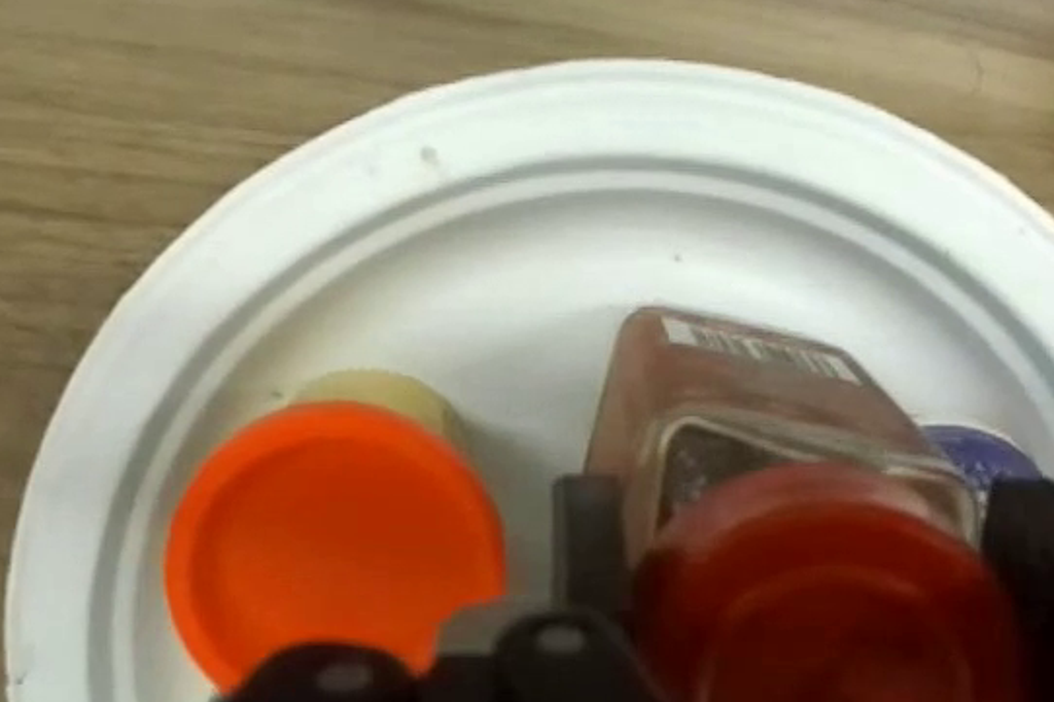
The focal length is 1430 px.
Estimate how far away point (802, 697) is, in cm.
14.7
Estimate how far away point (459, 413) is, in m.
0.263
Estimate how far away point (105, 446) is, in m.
0.246
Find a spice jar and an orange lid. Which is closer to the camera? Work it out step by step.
Spice jar: pixel (825, 640), depth ≈ 14.6 cm
Orange lid: pixel (333, 543), depth ≈ 21.2 cm
Comparison: 14.6 < 21.2
Answer: spice jar
